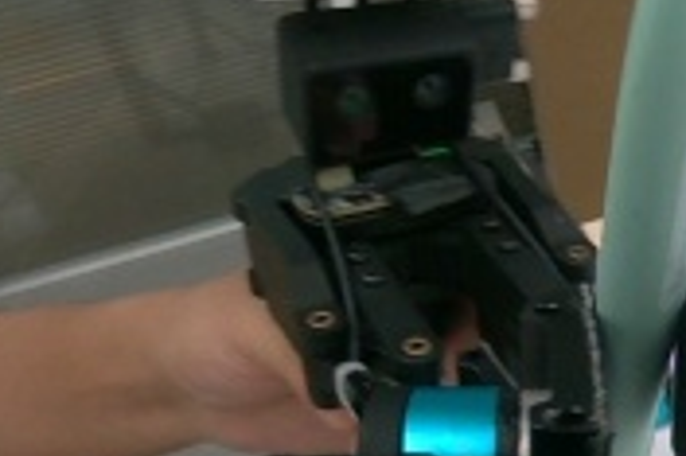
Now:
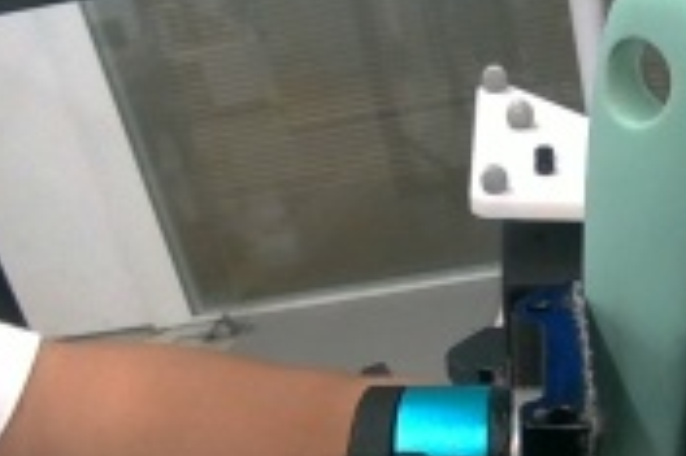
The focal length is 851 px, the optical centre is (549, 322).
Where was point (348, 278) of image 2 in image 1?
[108, 244]
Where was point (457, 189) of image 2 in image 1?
[216, 132]
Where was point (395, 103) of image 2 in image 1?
[127, 44]
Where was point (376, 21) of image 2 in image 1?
out of view
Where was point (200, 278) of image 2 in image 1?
out of view
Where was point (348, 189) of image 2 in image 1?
[89, 145]
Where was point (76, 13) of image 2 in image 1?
out of view
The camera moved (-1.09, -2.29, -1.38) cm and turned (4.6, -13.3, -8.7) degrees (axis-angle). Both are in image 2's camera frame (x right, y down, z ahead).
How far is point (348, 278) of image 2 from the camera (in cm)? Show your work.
Same point in image 1: (108, 244)
Lens distortion: small
With the camera's turn undone = (108, 244) rotated by (-4.6, 13.3, 8.7) degrees = (347, 270)
Disparity in y = 270 − 278 = -8 px, too small to triangulate
Depth ≈ 277.3 cm
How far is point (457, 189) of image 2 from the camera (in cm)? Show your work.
Same point in image 1: (216, 132)
Lens distortion: small
With the camera's turn undone = (216, 132) rotated by (-4.6, 13.3, 8.7) degrees = (456, 181)
Disparity in y = 181 − 189 = -8 px, too small to triangulate
Depth ≈ 264.0 cm
